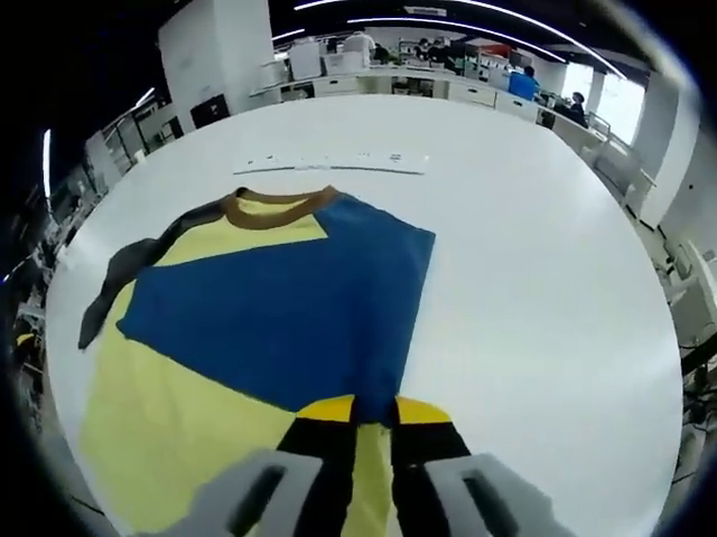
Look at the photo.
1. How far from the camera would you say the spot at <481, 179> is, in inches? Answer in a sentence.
From where the picture was taken, the spot at <481, 179> is about 9.7 inches away.
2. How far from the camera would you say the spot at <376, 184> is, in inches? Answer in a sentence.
From where the picture was taken, the spot at <376, 184> is about 9.5 inches away.
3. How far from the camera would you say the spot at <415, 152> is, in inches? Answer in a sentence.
From where the picture was taken, the spot at <415, 152> is about 11.2 inches away.
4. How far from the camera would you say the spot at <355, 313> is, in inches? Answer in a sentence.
From where the picture was taken, the spot at <355, 313> is about 5.7 inches away.
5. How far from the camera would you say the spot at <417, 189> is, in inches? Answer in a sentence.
From where the picture was taken, the spot at <417, 189> is about 9.1 inches away.
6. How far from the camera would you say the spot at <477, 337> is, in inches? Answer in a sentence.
From where the picture was taken, the spot at <477, 337> is about 5.6 inches away.
